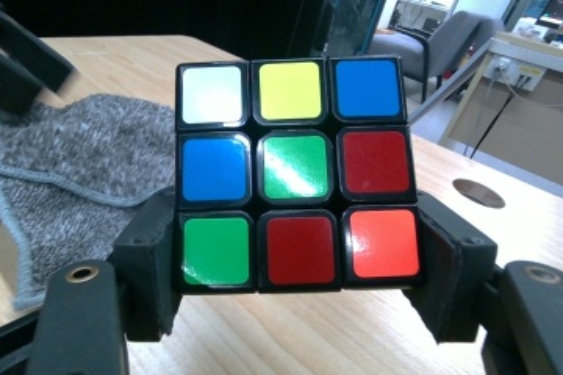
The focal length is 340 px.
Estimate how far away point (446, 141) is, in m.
1.422
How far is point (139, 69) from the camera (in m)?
0.438
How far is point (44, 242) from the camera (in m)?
0.171
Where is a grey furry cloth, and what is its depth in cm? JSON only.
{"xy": [55, 169], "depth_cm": 18.6}
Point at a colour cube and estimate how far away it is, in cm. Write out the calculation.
Location: (296, 211)
Edge pixels: (176, 178), (414, 172)
Span in pixels = sqrt((414 - 176)**2 + (178 - 172)**2) = 238 px
Real span ~ 5.8 cm
Distance = focal length * real span / span in pixels = 340 * 5.8 / 238 = 8.3 cm
